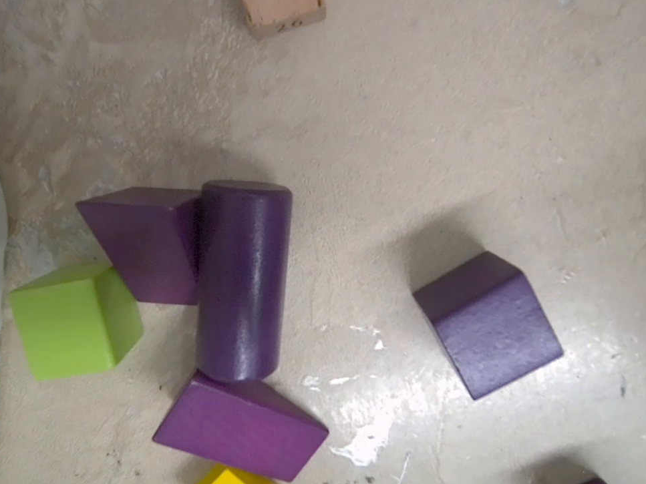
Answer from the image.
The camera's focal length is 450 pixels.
- Find the depth of the lime-green wooden cube located at x=76, y=316. Give it in mm.
- 147 millimetres
- Find the depth of the dark-purple wooden cylinder located at x=246, y=210. Give it in mm.
- 134 millimetres
- Give an estimate of the overall length of the dark-purple wooden cylinder located at x=246, y=210. Give it in mm.
- 61 millimetres
- Not the length, the width: how wide is the dark-purple wooden cylinder located at x=246, y=210, in mm?
- 28 millimetres
